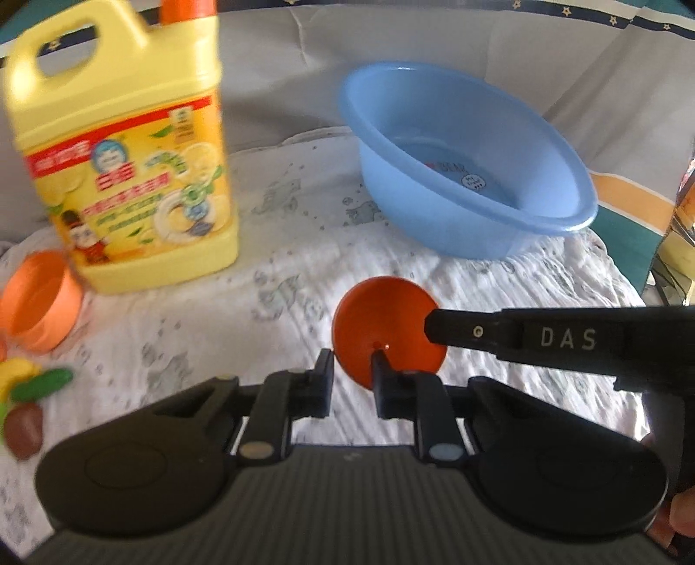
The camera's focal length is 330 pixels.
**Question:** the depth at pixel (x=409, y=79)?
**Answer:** 324 millimeters.

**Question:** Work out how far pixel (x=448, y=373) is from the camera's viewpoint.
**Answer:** 221 millimeters.

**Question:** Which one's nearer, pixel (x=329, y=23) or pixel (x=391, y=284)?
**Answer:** Pixel (x=391, y=284).

